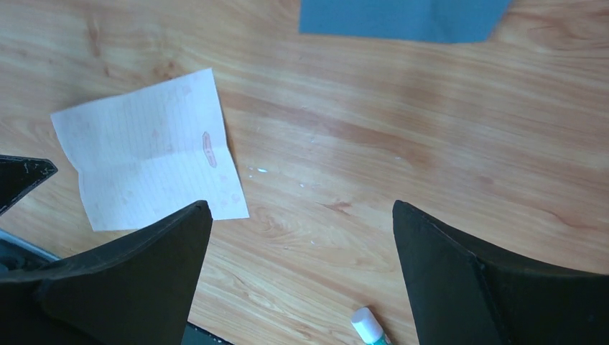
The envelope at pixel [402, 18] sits 155 millimetres from the gripper's fingertips.
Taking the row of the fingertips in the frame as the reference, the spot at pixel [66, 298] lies below it.
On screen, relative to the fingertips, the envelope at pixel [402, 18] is higher.
